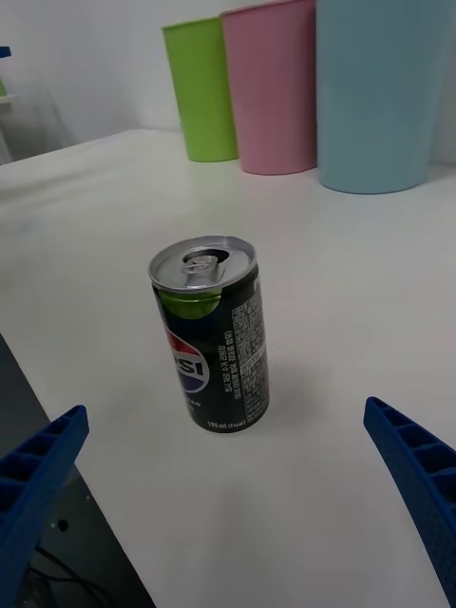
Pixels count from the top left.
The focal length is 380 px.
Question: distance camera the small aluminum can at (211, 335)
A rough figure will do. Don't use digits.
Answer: seventeen centimetres

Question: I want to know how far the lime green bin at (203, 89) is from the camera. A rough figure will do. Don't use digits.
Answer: sixty-five centimetres

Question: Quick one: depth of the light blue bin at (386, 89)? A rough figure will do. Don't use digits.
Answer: forty-two centimetres

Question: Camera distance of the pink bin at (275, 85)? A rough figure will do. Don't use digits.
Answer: fifty-three centimetres

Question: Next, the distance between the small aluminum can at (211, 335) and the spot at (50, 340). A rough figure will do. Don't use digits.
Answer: twenty centimetres

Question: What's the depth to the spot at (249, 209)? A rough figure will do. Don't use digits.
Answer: fifty centimetres

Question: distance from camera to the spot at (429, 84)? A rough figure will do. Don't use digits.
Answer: forty-two centimetres

